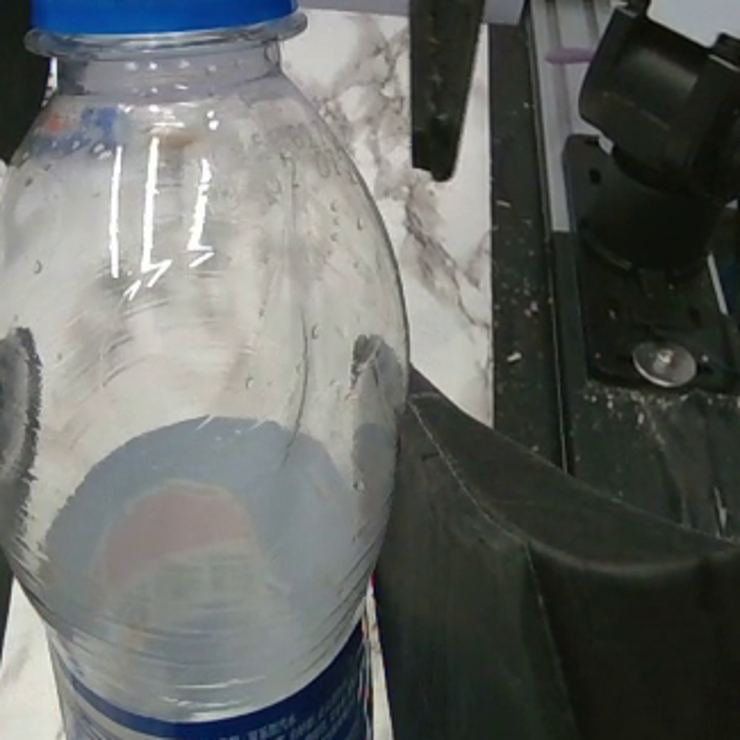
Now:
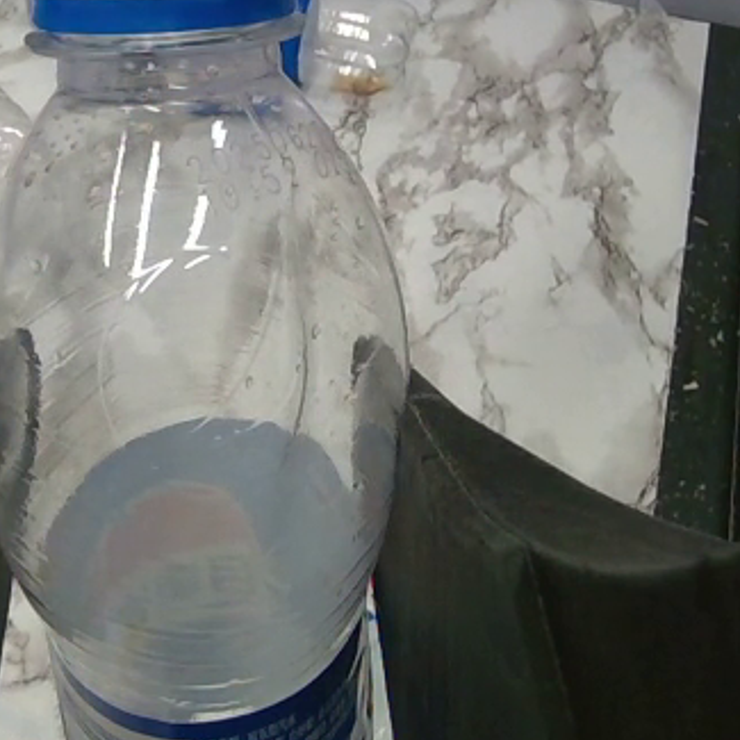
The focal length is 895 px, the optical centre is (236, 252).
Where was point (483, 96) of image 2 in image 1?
hidden
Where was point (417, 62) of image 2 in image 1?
hidden
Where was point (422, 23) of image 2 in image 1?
hidden
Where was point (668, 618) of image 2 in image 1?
on the gripper
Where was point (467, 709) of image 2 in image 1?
on the gripper
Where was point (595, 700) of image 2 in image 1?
on the gripper
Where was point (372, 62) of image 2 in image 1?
hidden
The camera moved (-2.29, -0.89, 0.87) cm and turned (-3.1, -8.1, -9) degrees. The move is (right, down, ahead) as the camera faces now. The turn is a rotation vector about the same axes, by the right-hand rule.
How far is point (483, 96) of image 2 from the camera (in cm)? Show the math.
In image 1: hidden, so can't triangulate
Depth by eye ≈ 57.8 cm
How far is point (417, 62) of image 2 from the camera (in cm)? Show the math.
In image 1: hidden, so can't triangulate
Depth by eye ≈ 60.4 cm
